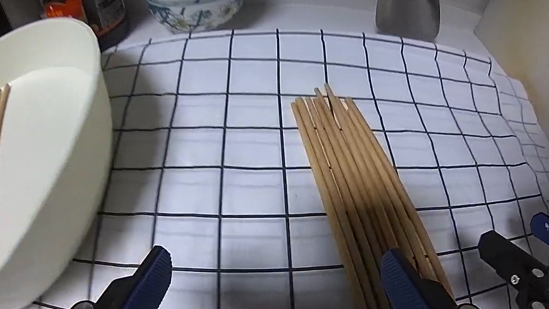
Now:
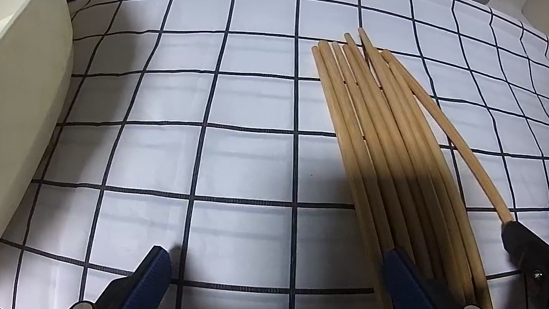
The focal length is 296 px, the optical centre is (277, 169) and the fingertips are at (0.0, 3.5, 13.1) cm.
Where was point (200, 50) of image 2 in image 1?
[210, 109]
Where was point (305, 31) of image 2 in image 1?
[285, 88]
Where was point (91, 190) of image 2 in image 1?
[147, 216]
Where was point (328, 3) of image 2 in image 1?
[301, 63]
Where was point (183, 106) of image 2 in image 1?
[205, 154]
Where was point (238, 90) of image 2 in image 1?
[241, 140]
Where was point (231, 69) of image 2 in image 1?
[234, 124]
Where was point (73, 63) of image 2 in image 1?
[109, 119]
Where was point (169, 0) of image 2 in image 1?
[179, 66]
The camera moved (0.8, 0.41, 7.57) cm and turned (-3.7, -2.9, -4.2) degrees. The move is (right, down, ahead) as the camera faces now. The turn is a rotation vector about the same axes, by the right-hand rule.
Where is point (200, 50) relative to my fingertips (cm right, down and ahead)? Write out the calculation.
In image 1: (210, 109)
Lens distortion: too large to triangulate
Estimated depth ≈ 17.4 cm
Right of the camera ≈ -4.9 cm
Down from the camera ≈ -7.6 cm
From the fingertips = (right, down, depth) - fingertips = (-4.9, -7.6, 17.4) - (0.0, 3.5, 13.1) = (-4.9, -11.1, 4.3) cm
Would closing now pinch that exact spot? no
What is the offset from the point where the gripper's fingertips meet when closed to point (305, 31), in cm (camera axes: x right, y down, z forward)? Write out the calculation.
In image 1: (285, 88)
Lens distortion: too large to triangulate
Estimated depth ≈ 18.7 cm
Right of the camera ≈ 2.0 cm
Down from the camera ≈ -9.5 cm
From the fingertips = (right, down, depth) - fingertips = (2.0, -9.5, 18.7) - (0.0, 3.5, 13.1) = (2.0, -13.0, 5.6) cm
Would closing now pinch that exact spot? no
